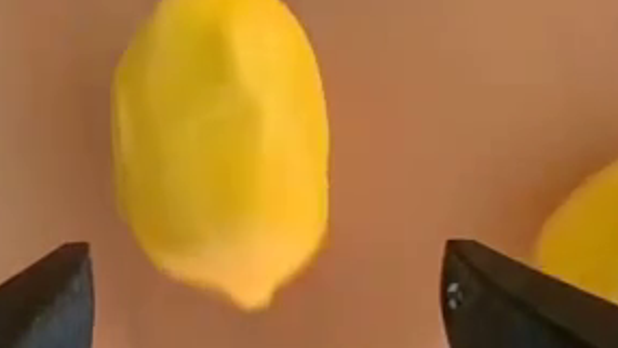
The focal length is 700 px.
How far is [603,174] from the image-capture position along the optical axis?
0.524 ft

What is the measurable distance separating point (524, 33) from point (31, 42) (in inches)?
5.02

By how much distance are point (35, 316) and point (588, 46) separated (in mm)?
153

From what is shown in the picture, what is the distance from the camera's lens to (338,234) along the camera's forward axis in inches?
7.23

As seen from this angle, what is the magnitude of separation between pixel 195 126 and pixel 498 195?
86mm

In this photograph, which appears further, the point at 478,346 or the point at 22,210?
the point at 22,210

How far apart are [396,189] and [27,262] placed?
0.10 metres

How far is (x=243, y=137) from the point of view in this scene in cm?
13.5

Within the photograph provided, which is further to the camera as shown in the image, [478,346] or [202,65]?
[202,65]

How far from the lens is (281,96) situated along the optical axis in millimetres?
136

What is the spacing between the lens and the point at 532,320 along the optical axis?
84mm

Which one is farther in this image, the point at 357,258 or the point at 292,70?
the point at 357,258

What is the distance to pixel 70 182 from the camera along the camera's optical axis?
0.18 meters

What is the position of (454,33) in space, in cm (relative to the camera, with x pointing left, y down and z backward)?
(-3.6, -3.5, -18.2)

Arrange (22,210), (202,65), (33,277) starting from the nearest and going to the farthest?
(33,277), (202,65), (22,210)

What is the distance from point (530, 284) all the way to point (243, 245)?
0.199ft

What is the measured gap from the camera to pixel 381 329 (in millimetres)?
185

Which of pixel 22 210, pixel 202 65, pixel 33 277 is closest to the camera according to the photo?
pixel 33 277

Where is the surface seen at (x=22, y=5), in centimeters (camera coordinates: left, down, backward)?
(7.8, -4.6, -18.0)

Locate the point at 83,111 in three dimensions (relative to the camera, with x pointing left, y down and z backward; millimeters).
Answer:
(61, -17, -181)

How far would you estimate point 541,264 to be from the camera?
6.26 inches

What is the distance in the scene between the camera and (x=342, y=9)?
18.1 cm

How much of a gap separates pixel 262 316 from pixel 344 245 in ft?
0.09
